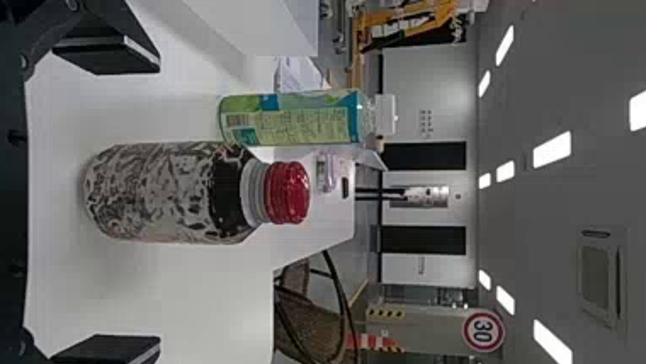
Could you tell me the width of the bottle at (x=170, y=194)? 2.3 inches
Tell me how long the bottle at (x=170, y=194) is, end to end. 5.3 inches
